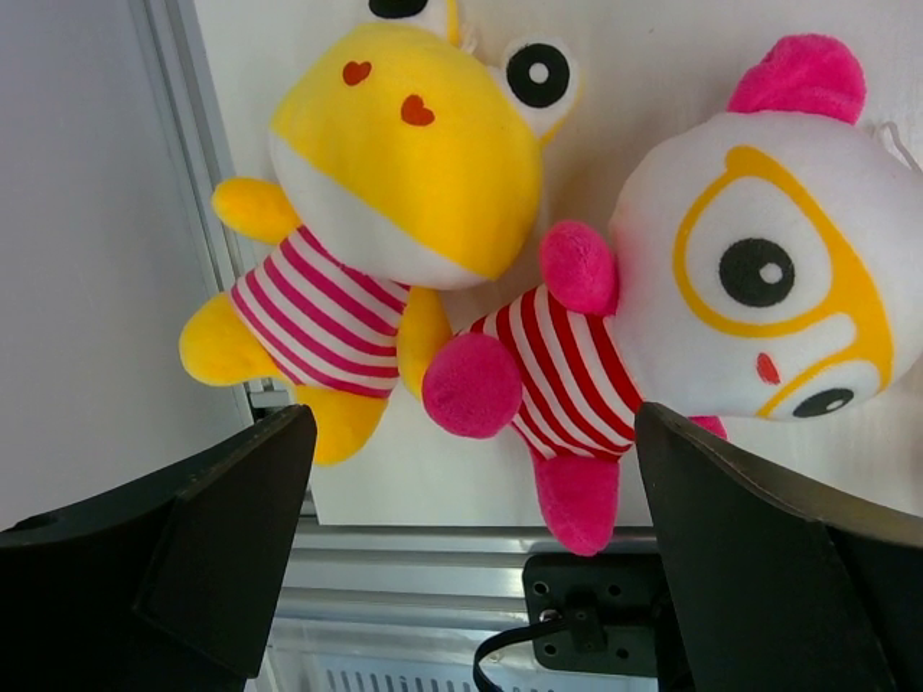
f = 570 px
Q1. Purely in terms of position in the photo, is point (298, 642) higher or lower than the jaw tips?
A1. lower

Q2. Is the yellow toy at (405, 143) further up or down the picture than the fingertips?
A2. up

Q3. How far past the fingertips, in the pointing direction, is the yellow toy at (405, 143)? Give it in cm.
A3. 9.5

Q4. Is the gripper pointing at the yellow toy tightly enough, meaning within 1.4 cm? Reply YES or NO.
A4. NO

